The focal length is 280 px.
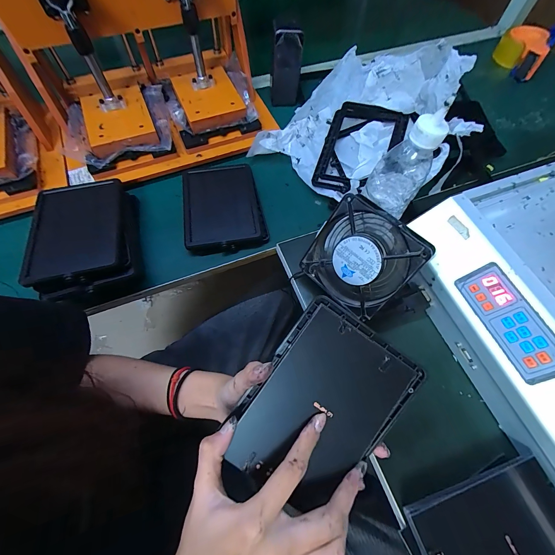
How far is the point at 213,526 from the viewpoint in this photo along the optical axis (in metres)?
0.197

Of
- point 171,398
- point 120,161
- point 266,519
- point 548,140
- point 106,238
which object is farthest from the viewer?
point 548,140

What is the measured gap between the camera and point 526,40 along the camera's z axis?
24.47 inches

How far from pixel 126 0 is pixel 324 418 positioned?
62.7cm

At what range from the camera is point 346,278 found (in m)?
0.352

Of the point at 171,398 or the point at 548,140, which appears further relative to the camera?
the point at 548,140

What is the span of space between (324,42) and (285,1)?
217mm

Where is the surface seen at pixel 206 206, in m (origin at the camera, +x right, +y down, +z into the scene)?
(-0.120, -0.120, 0.469)

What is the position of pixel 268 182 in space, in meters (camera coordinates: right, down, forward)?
(-0.016, -0.172, 0.503)

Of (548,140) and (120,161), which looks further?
(548,140)

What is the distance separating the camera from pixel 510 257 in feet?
0.959

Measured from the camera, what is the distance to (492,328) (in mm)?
288

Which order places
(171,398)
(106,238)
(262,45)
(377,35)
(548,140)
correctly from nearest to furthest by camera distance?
(171,398) < (106,238) < (548,140) < (262,45) < (377,35)

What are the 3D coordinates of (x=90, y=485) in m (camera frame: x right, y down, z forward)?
(-0.236, 0.262, 0.353)

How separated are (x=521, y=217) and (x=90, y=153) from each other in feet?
1.995

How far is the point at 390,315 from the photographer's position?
0.370 metres

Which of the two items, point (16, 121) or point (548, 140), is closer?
point (16, 121)

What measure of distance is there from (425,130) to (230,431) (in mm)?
323

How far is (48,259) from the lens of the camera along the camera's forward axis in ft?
1.206

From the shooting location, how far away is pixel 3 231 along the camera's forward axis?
1.466 ft

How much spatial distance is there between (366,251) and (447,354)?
179 mm

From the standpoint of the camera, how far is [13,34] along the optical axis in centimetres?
39.4

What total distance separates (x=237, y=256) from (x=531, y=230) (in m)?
0.366
